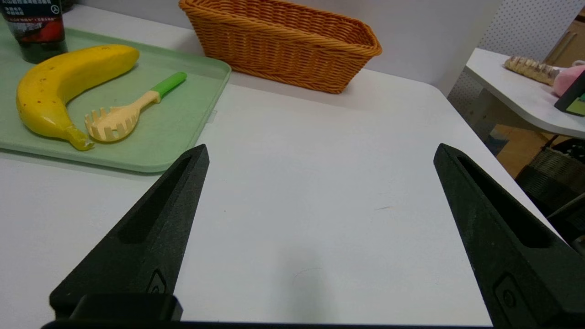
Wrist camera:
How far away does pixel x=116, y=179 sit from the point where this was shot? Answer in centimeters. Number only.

24.5

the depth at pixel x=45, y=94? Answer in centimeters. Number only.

26.0

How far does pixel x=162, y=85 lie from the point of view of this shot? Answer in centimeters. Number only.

34.9

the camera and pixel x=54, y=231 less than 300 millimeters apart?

yes

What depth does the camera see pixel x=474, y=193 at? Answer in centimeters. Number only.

9.0

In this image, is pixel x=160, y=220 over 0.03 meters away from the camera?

yes

